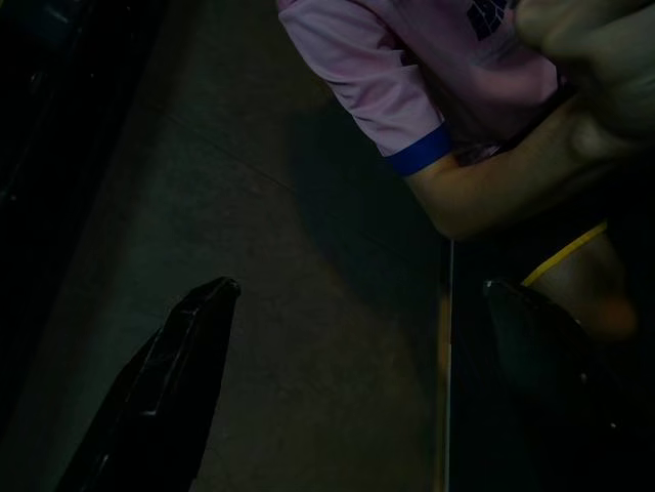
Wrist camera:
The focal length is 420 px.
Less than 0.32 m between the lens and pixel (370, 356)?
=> No.
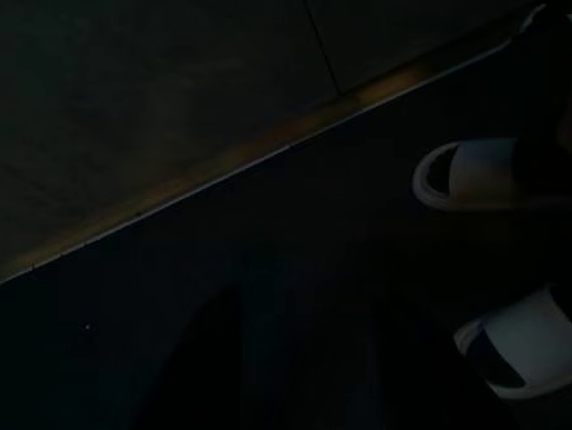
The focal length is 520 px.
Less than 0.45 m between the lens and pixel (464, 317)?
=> No.
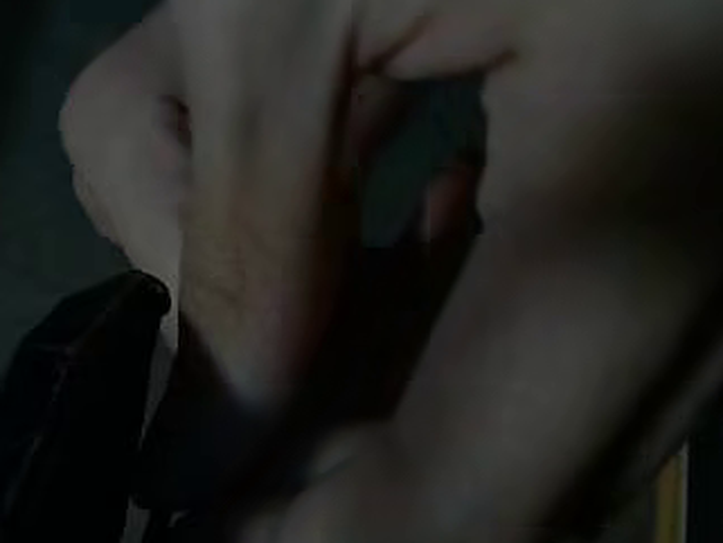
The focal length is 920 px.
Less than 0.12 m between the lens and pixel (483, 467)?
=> Yes.
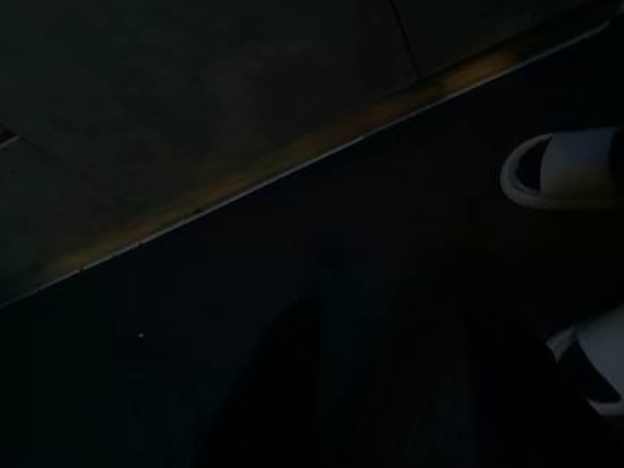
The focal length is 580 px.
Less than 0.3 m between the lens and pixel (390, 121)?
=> No.
